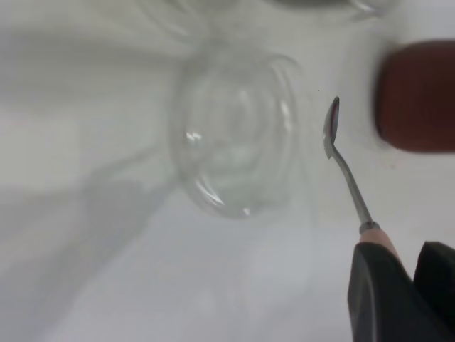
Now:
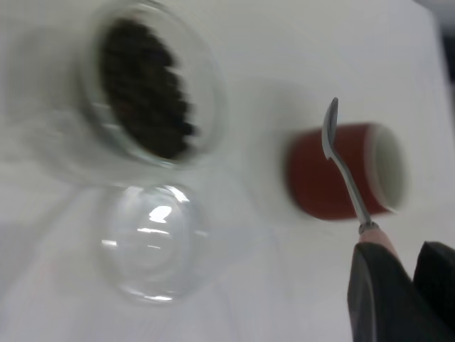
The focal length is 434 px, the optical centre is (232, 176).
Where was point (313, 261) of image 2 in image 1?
[386, 202]
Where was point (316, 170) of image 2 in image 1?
[433, 89]
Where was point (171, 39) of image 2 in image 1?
out of view
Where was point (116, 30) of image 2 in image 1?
out of view
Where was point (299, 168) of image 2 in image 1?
[408, 85]
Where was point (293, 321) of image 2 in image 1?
hidden
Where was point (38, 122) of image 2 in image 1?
out of view
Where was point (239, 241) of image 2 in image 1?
[327, 162]
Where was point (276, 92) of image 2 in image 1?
out of view
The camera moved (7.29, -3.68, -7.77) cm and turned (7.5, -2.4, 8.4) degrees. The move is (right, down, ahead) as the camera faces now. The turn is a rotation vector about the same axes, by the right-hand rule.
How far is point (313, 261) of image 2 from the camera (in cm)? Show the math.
Match in image 1: (386, 202)
Lens distortion: small
With the camera's turn undone = (386, 202) rotated by (-7.5, 2.4, -8.4) degrees = (415, 235)
Parallax in x = 415 - 313 = 102 px
Pixels from centre = 415 - 232 = 183 px
Depth = (focal length * move right - pixels from centre * move ahead) / parallax = (434 * 7.29 - 183 * (-7.77)) / 102 = (3163.86 - (-1421.91)) / 102 = 4585.77 / 102 = 45.0 cm
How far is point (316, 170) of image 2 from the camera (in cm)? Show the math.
Match in image 1: (433, 89)
Lens distortion: small
With the camera's turn undone = (433, 89) rotated by (-7.5, 2.4, -8.4) degrees = (440, 116)
Parallax in x = 440 - 316 = 124 px
Pixels from centre = 440 - 232 = 208 px
Depth = (focal length * move right - pixels from centre * move ahead) / parallax = (434 * 7.29 - 208 * (-7.77)) / 124 = (3163.86 - (-1616.16)) / 124 = 4780.02 / 124 = 38.5 cm
